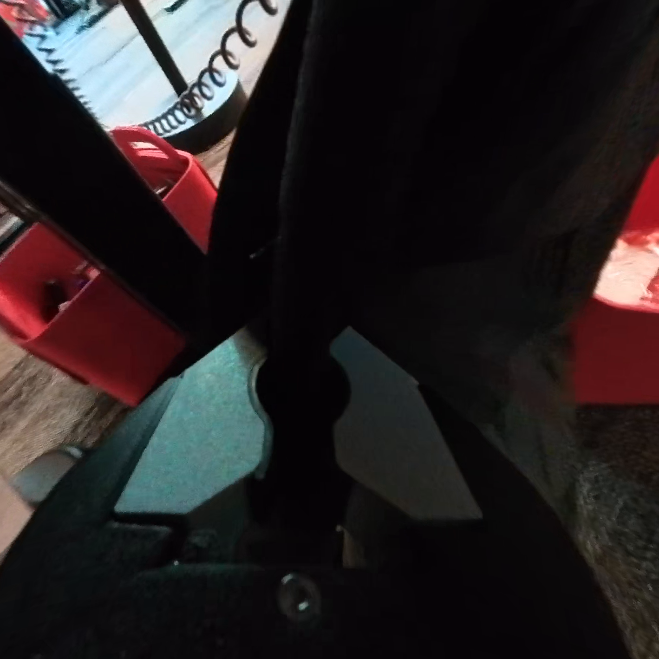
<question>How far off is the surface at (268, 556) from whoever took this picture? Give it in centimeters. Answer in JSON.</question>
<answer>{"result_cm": 11.4}</answer>
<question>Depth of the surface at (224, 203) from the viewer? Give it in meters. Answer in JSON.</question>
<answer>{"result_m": 0.119}</answer>
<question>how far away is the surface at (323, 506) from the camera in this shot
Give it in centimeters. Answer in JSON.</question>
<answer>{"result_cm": 11.1}</answer>
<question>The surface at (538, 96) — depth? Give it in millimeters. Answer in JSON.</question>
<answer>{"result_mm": 114}</answer>
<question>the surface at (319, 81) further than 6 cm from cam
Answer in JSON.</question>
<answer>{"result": true}</answer>
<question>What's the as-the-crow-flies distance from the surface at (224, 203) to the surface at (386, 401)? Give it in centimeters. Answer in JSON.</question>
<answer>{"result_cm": 8.1}</answer>
